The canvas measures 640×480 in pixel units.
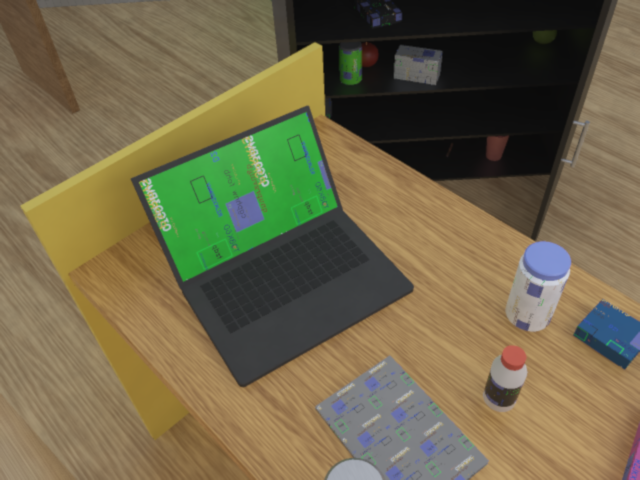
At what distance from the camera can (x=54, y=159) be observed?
7.573 feet

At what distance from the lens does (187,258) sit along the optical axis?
1.019 meters

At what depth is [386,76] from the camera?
6.297 ft

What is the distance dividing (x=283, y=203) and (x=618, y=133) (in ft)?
5.527

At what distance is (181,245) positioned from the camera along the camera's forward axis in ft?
3.316

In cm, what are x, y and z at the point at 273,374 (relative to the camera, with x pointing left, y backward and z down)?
(6.9, -92.5, 20.0)

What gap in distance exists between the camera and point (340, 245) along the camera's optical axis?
3.516ft

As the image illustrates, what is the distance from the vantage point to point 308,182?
1.089 meters

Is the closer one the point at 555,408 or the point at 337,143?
the point at 555,408

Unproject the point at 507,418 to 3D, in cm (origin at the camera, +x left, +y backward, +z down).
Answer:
(-26.0, -86.3, 24.7)

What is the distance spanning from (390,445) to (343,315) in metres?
0.219

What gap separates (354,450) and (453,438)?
0.134 m

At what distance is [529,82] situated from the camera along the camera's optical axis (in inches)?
73.45

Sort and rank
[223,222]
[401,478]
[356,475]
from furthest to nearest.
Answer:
[223,222]
[401,478]
[356,475]

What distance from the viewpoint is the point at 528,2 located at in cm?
182.0

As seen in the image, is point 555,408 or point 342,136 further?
point 342,136

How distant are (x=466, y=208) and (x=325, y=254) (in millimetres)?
280
